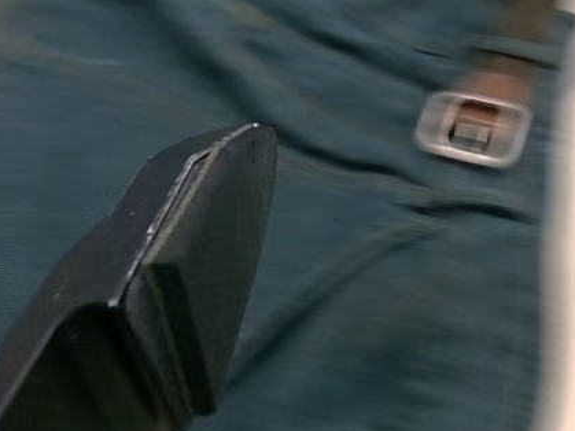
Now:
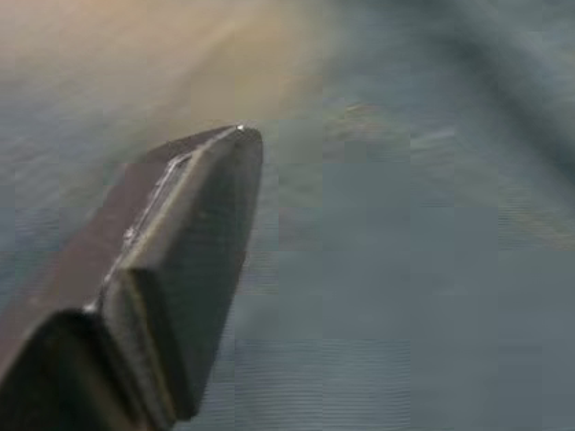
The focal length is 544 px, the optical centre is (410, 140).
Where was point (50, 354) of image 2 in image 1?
on the gripper
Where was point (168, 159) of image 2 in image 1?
on the gripper
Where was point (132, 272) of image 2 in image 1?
on the gripper
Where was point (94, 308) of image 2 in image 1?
on the gripper
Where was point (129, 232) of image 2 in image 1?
on the gripper
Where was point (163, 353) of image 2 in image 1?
on the gripper
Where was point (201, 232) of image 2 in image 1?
on the gripper
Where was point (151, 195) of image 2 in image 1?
on the gripper
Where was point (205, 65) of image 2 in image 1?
out of view
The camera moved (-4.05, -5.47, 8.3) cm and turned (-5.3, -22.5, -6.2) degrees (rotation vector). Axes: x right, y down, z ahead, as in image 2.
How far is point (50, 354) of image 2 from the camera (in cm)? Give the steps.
Match in image 1: it moves with the camera, so can't triangulate
Depth by eye: about 5.4 cm
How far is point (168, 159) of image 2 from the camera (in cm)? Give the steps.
Match in image 1: it moves with the camera, so can't triangulate
Depth by eye: about 7.4 cm
